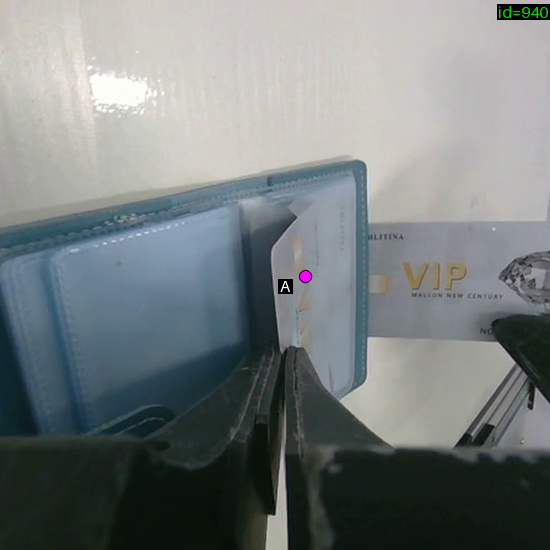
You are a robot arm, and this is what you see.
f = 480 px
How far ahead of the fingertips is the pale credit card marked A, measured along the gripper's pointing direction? 0.030 meters
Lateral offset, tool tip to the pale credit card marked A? 0.008 meters right
